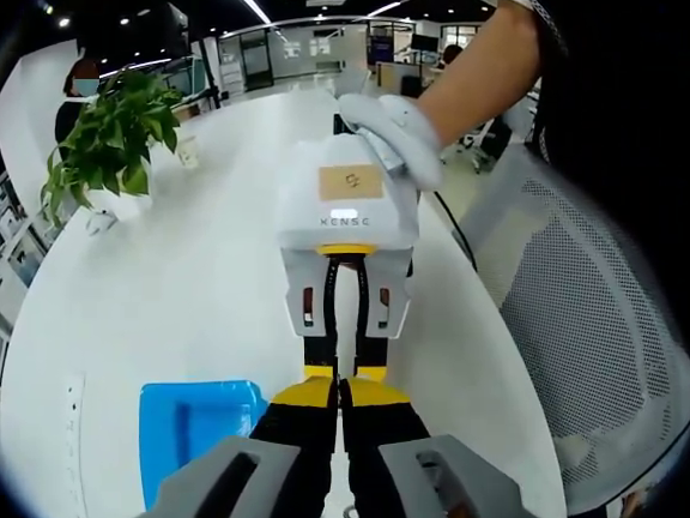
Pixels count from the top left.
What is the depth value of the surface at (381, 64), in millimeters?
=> The camera is separated from the surface at (381, 64) by 3990mm.
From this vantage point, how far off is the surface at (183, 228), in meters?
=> From where the picture was taken, the surface at (183, 228) is about 0.390m away.
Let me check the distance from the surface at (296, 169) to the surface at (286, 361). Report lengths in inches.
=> Going straight from the surface at (296, 169) to the surface at (286, 361) covers 7.6in.
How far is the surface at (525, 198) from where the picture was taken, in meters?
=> Seen from the camera, the surface at (525, 198) lies at a depth of 0.260m.
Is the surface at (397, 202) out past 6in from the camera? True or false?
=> False
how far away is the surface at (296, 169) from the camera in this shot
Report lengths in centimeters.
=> The depth of the surface at (296, 169) is 10.1cm.
